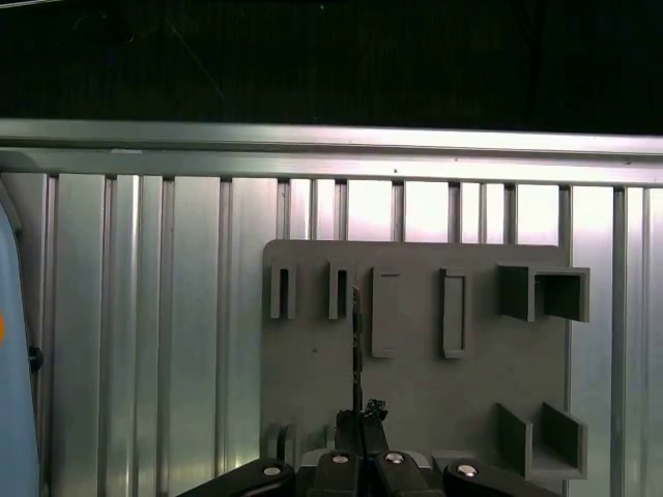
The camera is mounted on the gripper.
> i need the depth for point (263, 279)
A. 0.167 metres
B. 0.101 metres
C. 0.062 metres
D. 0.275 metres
D
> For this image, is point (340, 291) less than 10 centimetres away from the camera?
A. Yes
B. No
B
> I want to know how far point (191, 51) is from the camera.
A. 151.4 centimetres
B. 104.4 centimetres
B
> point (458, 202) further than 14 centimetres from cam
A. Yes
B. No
A
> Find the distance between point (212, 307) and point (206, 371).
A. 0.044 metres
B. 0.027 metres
A
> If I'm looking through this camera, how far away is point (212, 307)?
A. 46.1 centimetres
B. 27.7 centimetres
B
